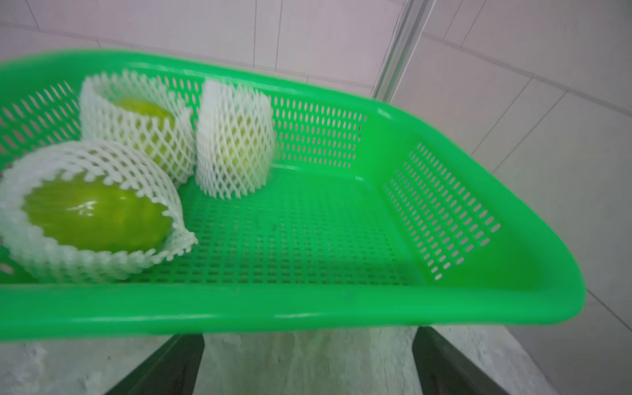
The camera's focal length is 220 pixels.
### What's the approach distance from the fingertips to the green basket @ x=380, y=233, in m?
0.146 metres

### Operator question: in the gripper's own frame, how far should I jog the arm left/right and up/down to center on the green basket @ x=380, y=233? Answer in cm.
8.0 centimetres to the right, 4.5 centimetres down

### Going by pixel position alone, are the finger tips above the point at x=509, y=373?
yes

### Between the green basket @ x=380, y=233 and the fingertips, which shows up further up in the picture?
the green basket @ x=380, y=233

